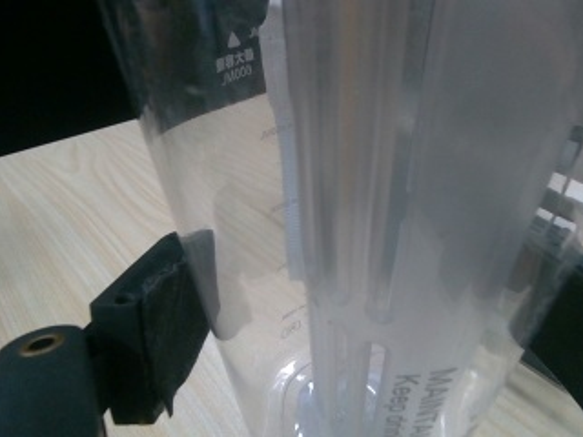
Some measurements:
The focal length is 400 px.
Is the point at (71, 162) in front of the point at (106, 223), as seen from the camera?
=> No.
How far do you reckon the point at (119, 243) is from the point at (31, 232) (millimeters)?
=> Just about 72 millimetres.
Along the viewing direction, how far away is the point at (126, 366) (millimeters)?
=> It's 67 millimetres away.
